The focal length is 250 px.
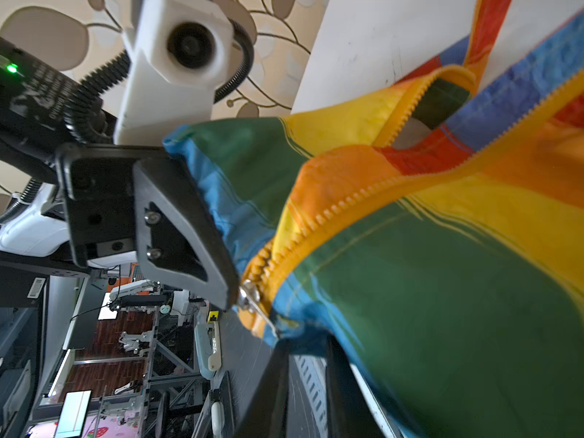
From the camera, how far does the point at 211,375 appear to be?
69.3 cm

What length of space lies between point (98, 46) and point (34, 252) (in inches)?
16.10

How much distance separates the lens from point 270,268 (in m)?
0.100

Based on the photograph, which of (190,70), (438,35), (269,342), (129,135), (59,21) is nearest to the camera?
(269,342)

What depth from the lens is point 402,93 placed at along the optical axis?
150 mm

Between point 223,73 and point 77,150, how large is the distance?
8.3cm

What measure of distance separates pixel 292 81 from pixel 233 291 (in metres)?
0.649

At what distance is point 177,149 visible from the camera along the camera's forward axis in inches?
5.54

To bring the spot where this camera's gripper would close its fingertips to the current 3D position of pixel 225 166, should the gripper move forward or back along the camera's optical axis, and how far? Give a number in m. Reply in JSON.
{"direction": "forward", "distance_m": 0.035}

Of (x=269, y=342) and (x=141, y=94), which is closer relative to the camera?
(x=269, y=342)

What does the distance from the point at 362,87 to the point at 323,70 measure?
0.163 metres

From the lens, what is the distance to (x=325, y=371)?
7.6 centimetres

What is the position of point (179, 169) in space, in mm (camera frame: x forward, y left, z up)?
(142, 63, 26)

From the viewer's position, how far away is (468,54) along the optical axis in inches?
8.32

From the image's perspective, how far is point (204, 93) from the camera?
5.68 inches

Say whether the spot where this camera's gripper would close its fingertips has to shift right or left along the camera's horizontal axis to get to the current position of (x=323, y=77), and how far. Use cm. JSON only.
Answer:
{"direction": "right", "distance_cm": 6.0}

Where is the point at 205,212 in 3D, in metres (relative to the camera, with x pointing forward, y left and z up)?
(0.126, 0.043, 0.003)

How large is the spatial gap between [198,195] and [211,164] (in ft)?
0.056

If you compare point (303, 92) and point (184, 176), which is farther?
point (303, 92)

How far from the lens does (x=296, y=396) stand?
37.0 centimetres

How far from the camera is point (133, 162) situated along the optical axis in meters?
0.140

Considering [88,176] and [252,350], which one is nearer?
[88,176]

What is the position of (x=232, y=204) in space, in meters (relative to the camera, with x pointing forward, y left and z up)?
(0.121, 0.028, 0.007)

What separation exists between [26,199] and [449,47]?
0.459 m

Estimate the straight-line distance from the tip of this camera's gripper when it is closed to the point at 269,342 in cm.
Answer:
1.4

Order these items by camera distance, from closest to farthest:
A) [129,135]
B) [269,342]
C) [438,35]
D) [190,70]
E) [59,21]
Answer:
[269,342], [190,70], [129,135], [438,35], [59,21]

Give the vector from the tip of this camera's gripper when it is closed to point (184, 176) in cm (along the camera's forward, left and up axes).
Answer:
(4.4, 6.4, 7.0)
